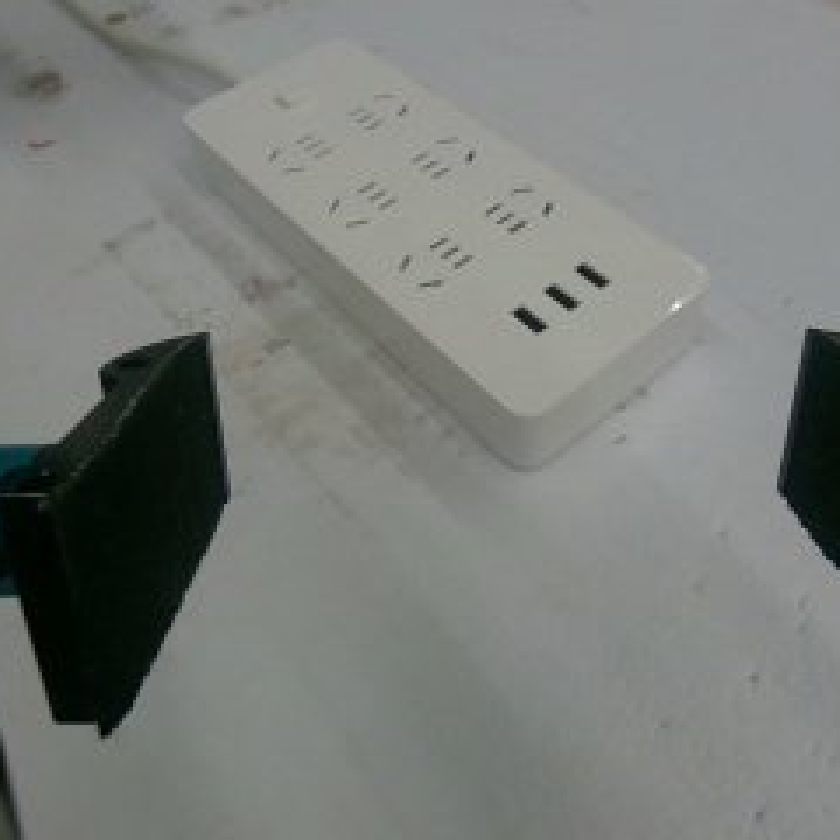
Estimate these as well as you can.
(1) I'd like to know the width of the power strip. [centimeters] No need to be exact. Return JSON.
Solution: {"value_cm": 9}
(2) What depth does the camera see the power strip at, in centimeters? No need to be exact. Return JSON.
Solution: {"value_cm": 27}
